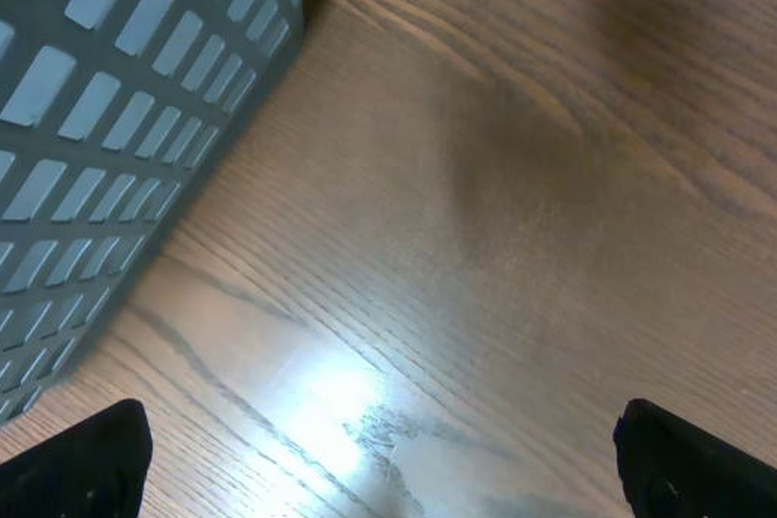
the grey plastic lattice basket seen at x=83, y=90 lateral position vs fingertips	left by 3.9 in
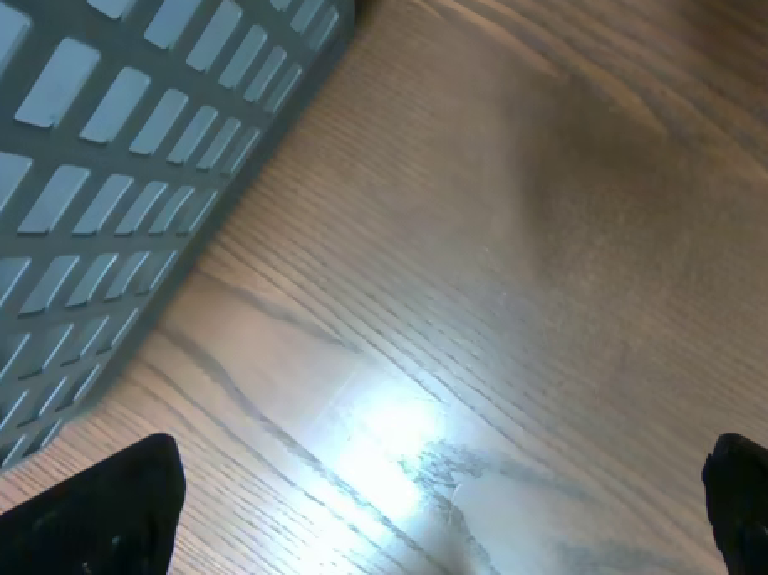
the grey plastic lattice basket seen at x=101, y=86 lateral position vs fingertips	left by 3.9 in
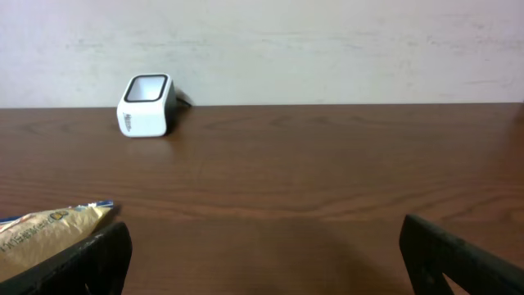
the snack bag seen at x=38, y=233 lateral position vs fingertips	left by 8.4 in
